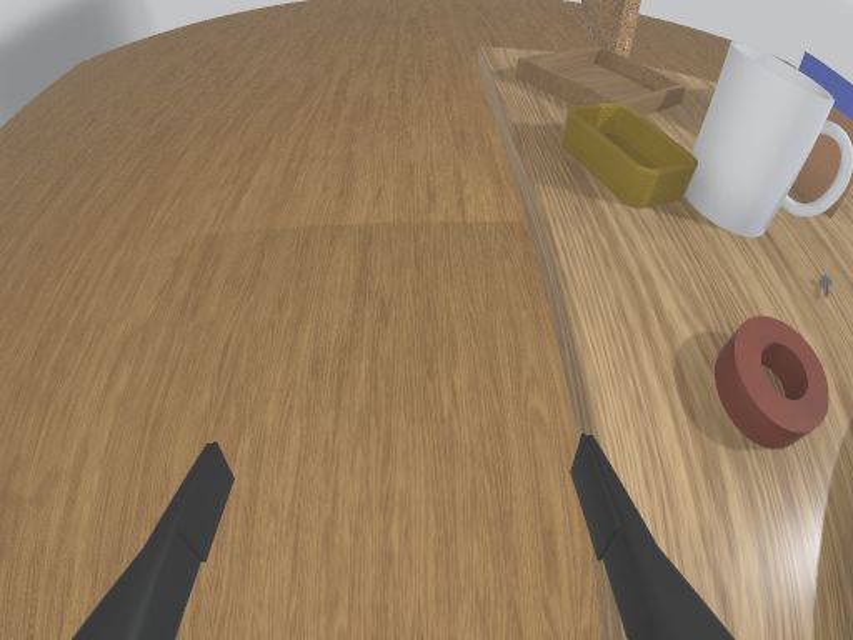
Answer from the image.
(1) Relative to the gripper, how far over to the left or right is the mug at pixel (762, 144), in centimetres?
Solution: 21.0 to the right
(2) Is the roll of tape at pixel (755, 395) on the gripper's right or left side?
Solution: right
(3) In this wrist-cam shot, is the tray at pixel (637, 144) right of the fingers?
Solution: Yes.
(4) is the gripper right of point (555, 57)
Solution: No.
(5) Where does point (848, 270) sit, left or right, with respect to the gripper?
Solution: right
